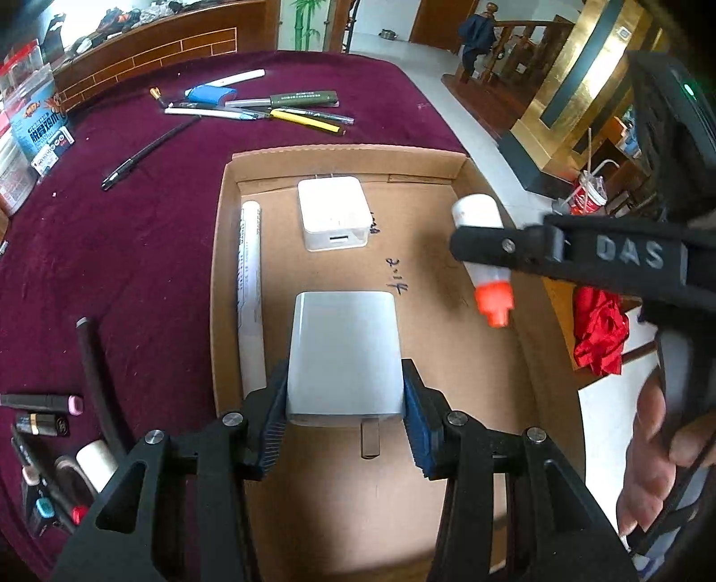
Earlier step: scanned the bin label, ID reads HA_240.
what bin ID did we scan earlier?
HA_240

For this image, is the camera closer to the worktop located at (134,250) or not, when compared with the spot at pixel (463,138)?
Yes.

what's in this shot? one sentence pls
A black gripper is working over a shallow cardboard box with a few white items in it, on a table with a dark purple cloth and scattered pens and markers.

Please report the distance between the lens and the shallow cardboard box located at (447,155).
20.8 centimeters.

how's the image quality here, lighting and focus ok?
It's well lit and mostly sharp, with some wide-angle distortion and dark corners.

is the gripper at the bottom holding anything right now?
Yes, a white block-shaped item that looks like a charger is held between its two jaws.

